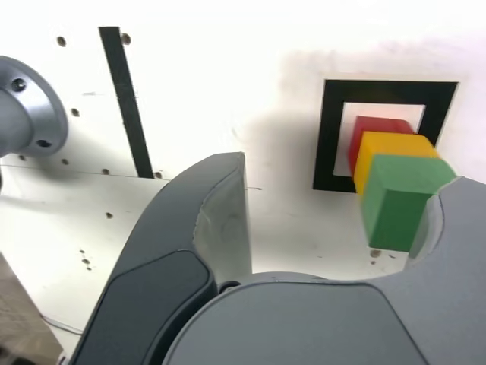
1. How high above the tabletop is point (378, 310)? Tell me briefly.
Measured up from the tabletop, point (378, 310) is at 216 mm.
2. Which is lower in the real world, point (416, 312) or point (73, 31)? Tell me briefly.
Of point (416, 312) and point (73, 31), point (73, 31) is lower.
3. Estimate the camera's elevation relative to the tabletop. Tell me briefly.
The camera is 253 mm above the tabletop.
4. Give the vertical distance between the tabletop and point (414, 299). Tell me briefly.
Point (414, 299) is 213 mm above the tabletop.
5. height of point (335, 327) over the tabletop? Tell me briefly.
Relative to the tabletop, the height of point (335, 327) is 221 mm.
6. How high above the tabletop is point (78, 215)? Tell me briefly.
Relative to the tabletop, the height of point (78, 215) is 0 mm.
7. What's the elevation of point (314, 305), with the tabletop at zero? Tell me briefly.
Relative to the tabletop, the height of point (314, 305) is 217 mm.
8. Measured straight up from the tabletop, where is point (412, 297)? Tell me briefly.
Point (412, 297) is 212 mm above the tabletop.
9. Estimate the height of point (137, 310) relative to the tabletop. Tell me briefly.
Relative to the tabletop, the height of point (137, 310) is 220 mm.
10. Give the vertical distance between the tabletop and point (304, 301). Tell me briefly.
Measured up from the tabletop, point (304, 301) is at 216 mm.
